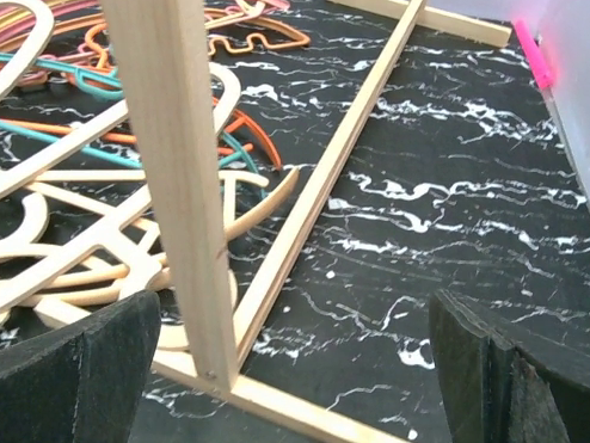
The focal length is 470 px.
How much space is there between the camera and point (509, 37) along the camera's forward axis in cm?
67.6

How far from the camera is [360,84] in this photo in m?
0.569

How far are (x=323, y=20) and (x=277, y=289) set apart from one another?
461mm

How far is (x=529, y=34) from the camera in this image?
27.40 inches

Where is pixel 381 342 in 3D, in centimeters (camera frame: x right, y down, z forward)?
(6.5, 9.0, 34.4)

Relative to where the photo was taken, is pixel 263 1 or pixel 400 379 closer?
pixel 400 379

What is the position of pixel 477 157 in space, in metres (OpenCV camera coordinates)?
(0.194, -0.069, 0.494)

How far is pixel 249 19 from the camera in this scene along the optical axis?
0.598 m

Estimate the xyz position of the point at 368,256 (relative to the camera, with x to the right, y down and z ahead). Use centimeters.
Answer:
(6.3, 3.0, 39.7)

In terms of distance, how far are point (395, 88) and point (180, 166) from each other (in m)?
0.464

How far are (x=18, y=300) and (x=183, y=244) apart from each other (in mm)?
200

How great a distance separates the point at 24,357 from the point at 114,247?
26.8 cm

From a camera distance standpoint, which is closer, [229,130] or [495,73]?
[229,130]

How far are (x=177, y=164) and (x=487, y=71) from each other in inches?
22.51

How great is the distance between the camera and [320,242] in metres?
0.404

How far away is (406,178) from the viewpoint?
46.4cm

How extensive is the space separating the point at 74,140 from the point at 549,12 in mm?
661

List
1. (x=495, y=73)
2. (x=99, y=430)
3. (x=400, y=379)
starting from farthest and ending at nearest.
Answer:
(x=495, y=73)
(x=400, y=379)
(x=99, y=430)

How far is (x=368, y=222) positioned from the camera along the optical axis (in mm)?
422

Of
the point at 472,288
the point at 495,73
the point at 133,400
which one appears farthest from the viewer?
the point at 495,73

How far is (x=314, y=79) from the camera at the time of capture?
1.865 feet

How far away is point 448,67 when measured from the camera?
60.9cm

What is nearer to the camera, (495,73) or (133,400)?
(133,400)
